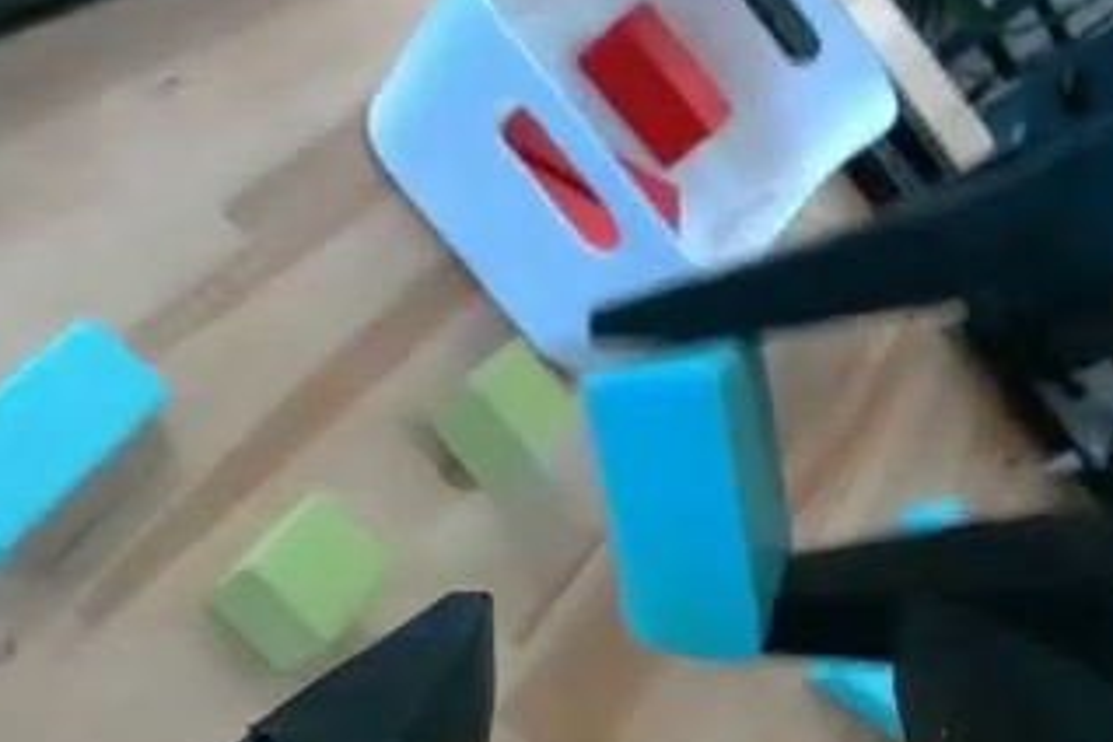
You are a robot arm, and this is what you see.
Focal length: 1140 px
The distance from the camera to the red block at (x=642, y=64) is forty-five centimetres.
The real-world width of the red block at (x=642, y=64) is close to four centimetres.
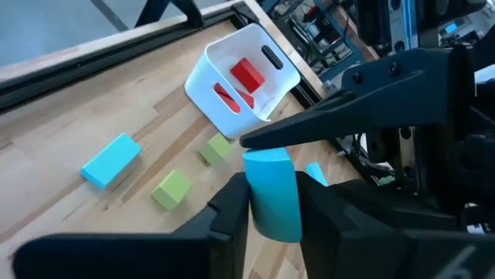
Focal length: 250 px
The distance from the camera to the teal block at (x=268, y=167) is nine centimetres.
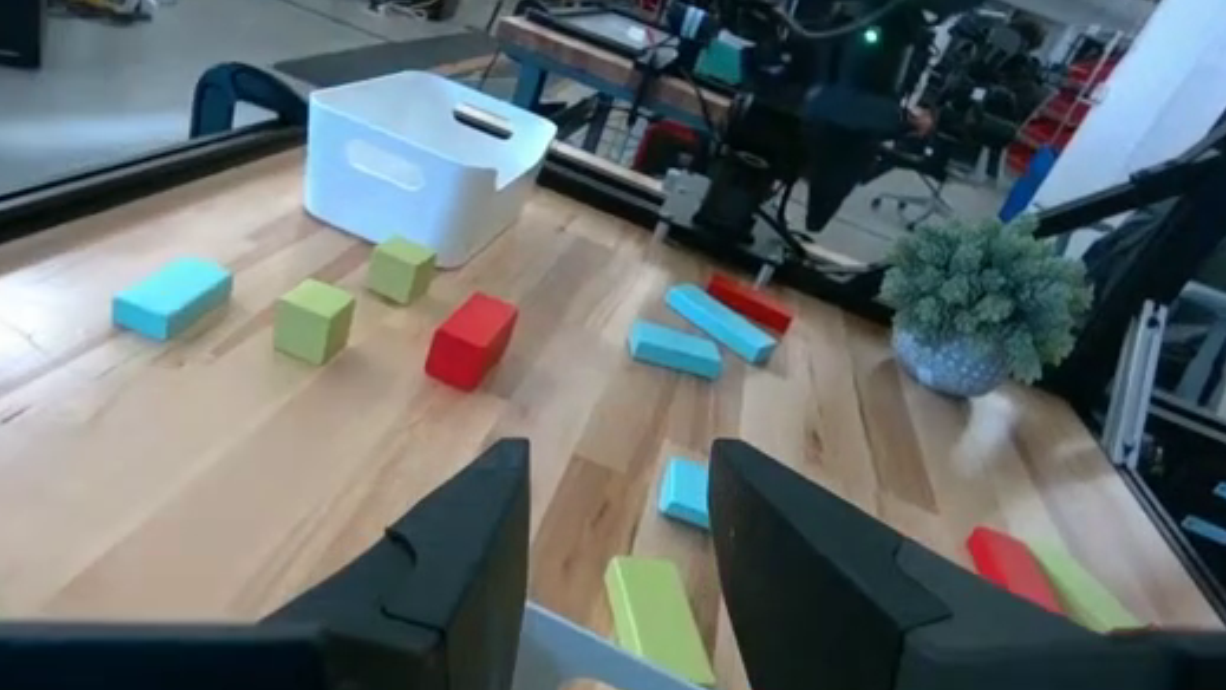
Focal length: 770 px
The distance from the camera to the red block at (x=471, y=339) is forty centimetres.
